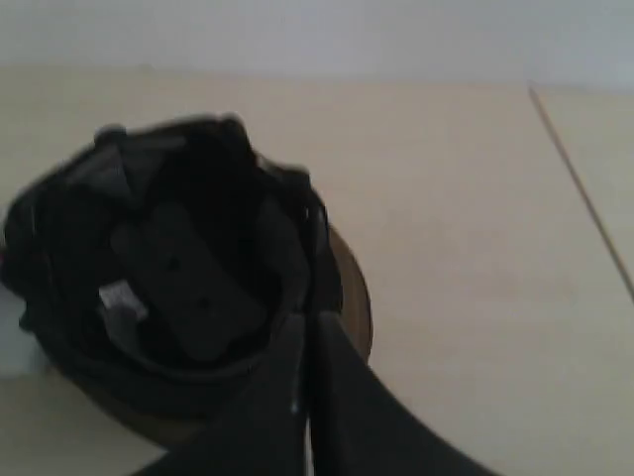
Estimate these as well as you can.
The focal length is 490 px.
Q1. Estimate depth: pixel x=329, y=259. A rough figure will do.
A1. Depth: 15 inches.

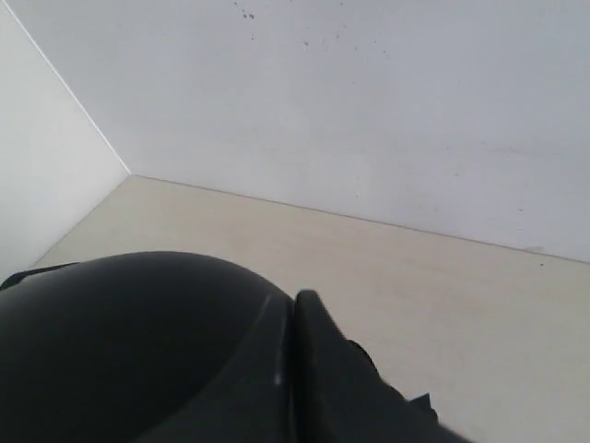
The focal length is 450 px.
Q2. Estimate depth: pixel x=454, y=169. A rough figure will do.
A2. Depth: 20 inches.

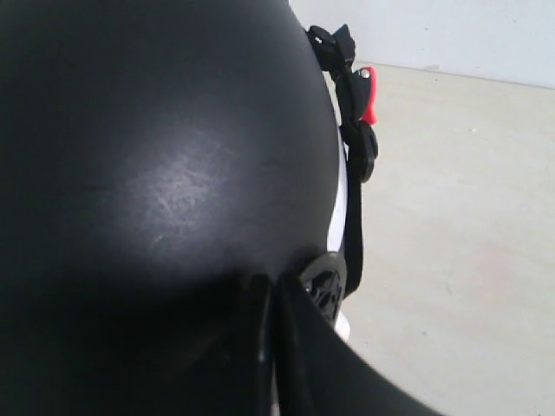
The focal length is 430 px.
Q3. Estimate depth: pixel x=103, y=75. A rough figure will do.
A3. Depth: 4 inches.

